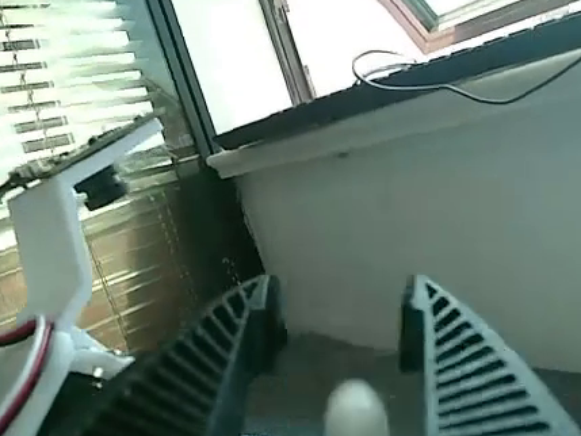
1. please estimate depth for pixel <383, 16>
97.4 centimeters
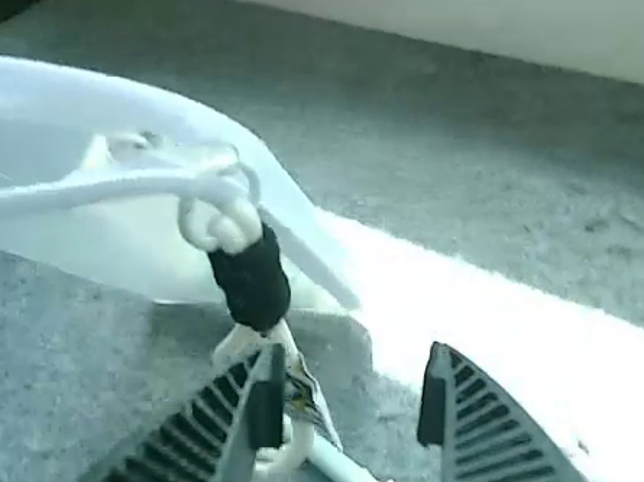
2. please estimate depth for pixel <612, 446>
28.0 centimeters
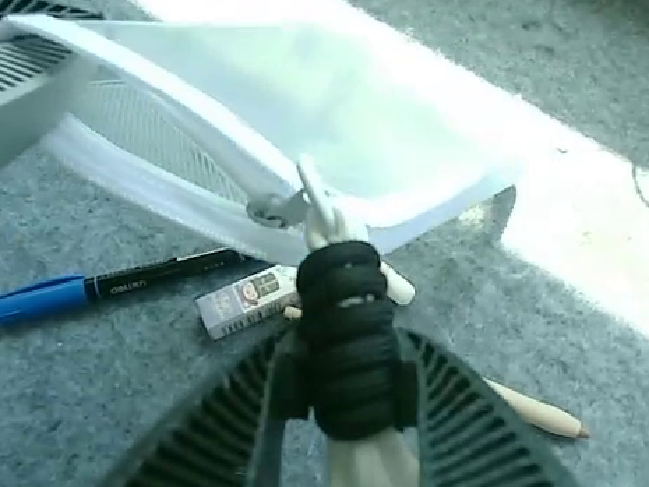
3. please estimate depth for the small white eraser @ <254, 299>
28.3 centimeters
